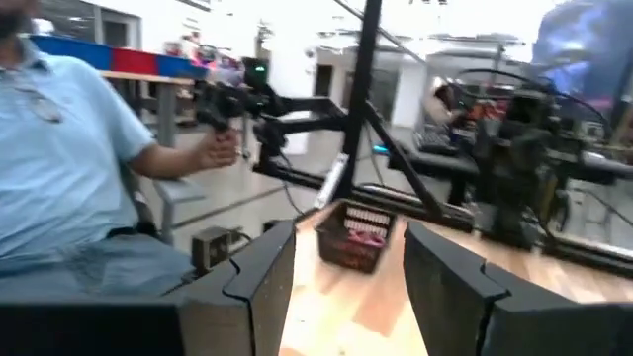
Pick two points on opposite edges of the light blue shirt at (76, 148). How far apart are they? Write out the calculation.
Real size ≈ 41.6 cm
Opposite edges: (76, 59), (76, 243)
Size in the image = 243 − 59 = 184 px
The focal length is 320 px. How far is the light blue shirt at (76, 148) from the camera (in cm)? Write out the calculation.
Depth = focal length × real size ÷ size in the image = 320 × 41.6 ÷ 184 = 72.3 cm
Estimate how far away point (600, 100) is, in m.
0.83
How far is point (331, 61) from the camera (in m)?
4.76
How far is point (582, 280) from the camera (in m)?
0.54
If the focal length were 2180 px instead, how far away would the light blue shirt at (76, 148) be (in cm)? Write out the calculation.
Depth = focal length × real size ÷ size in the image = 2180 × 41.6 ÷ 184 = 492.9 cm
